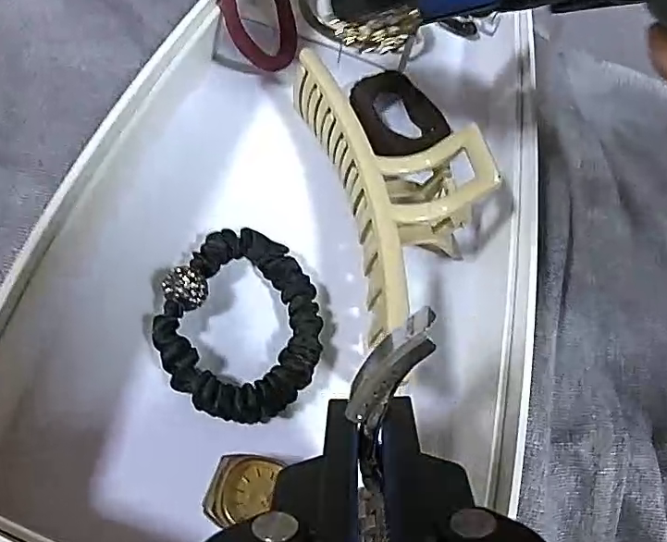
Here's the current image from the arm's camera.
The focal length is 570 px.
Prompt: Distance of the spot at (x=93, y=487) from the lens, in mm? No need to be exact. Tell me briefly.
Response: Somewhere near 136 mm.

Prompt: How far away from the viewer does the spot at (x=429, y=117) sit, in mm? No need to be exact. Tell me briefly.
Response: Around 240 mm.

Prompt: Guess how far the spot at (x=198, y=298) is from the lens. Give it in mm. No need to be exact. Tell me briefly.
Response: About 167 mm.

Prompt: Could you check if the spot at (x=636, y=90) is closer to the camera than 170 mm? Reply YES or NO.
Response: NO

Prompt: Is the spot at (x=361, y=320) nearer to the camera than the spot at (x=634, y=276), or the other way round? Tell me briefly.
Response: The spot at (x=361, y=320), I think.

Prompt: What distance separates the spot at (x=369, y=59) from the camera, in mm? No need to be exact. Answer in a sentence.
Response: It's about 251 mm away.

